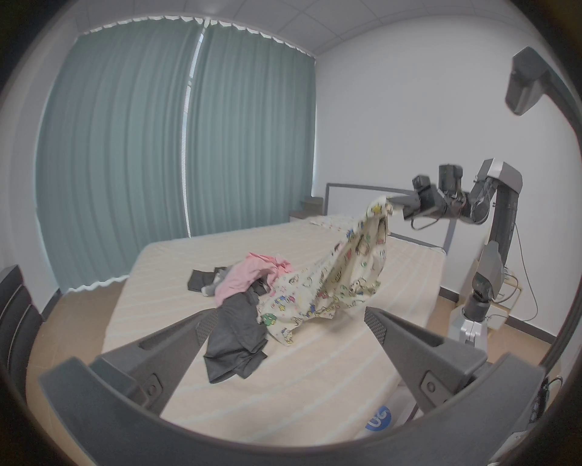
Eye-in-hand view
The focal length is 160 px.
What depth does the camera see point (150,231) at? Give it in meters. about 1.162 m
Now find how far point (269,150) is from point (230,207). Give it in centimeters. about 79.0 cm
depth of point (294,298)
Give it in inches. about 17.0 in
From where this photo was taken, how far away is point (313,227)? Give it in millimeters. about 1550 mm
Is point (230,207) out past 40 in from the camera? yes
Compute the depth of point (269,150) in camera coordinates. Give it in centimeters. about 167.9 cm
